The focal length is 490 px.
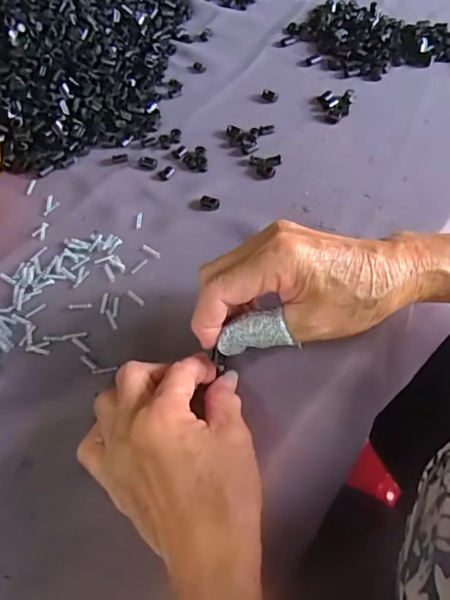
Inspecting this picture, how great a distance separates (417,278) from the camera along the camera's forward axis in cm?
27.5

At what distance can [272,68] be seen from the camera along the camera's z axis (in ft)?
1.691

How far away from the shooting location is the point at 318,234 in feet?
0.919

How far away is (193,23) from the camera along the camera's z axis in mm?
569

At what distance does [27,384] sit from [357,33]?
1.578 ft

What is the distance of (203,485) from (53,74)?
0.409 m

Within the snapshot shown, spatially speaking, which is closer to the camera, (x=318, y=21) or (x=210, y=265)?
(x=210, y=265)

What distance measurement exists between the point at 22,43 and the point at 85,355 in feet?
1.045

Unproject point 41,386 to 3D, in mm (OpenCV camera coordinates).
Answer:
(-119, 56, 338)

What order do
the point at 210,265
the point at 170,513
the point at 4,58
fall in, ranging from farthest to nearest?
the point at 4,58 → the point at 210,265 → the point at 170,513

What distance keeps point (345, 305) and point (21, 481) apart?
21.6cm

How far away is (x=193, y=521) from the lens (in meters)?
0.244

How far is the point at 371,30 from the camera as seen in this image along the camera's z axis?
523 millimetres

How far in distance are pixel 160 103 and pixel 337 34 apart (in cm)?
21.9

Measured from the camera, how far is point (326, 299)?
0.267 m

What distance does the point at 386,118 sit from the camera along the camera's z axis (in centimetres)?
46.1

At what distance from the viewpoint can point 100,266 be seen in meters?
0.389

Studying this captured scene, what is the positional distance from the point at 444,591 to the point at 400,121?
387 mm

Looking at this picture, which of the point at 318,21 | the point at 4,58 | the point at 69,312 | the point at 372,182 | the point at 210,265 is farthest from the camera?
the point at 318,21

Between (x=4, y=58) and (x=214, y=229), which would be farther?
(x=4, y=58)

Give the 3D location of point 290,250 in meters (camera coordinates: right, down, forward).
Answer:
(0.036, -0.027, 0.260)

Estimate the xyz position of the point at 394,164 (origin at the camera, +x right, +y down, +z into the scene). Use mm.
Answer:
(154, -123, 431)

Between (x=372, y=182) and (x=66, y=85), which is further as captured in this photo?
(x=66, y=85)
